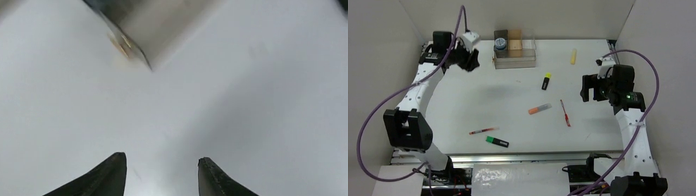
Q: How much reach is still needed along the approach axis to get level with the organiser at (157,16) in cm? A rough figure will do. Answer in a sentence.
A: Along where the gripper points, the separation between its tips and the organiser at (157,16) is 30 centimetres.
